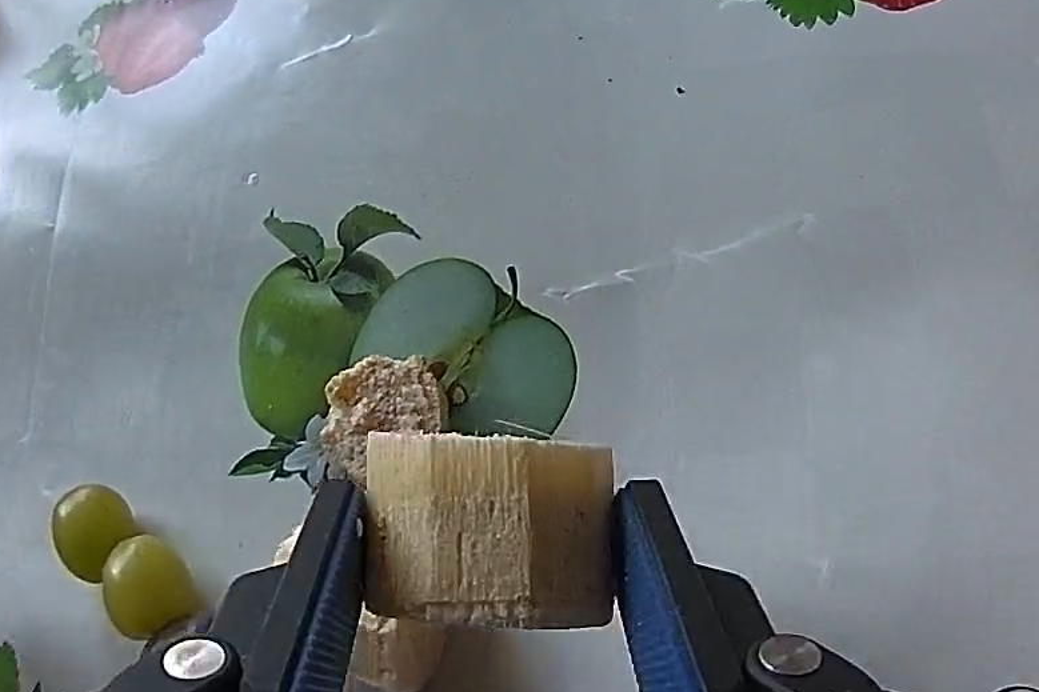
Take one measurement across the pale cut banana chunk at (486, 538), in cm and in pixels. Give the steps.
Real size: about 2.7 cm
Opposite edges: (485, 630), (488, 436)
Size in the image = sqrt((488 - 485)^2 + (630 - 436)^2) = 194 px
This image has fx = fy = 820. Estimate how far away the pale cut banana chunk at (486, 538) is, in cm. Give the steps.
Depth = focal length * real size / size in the image = 820 * 2.7 / 194 = 11.4 cm
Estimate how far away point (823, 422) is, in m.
0.165
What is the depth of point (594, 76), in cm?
23.0
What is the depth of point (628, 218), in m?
0.205
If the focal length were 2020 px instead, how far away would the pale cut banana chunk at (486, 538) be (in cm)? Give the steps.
Depth = focal length * real size / size in the image = 2020 * 2.7 / 194 = 28.1 cm
